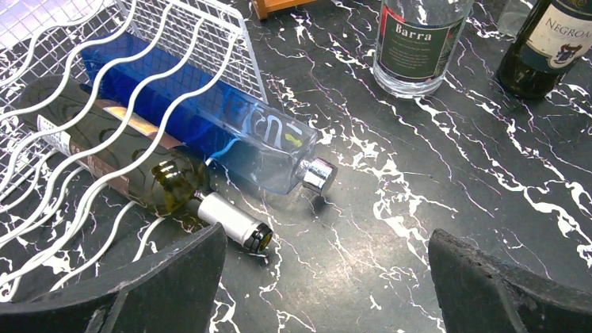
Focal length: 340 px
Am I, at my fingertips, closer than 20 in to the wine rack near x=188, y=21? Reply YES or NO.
YES
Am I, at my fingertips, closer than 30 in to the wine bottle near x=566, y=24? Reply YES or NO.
YES
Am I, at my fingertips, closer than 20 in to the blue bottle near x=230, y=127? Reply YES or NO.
YES
